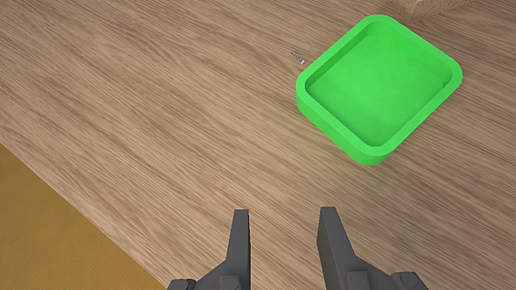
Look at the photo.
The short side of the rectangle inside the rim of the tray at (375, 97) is 9.3 cm.
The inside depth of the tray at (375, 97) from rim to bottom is 2.1 cm.
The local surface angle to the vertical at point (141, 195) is 90°.
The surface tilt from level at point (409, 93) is 0°.
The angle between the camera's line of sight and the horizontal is 69°.
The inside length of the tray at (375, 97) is 10.7 cm.
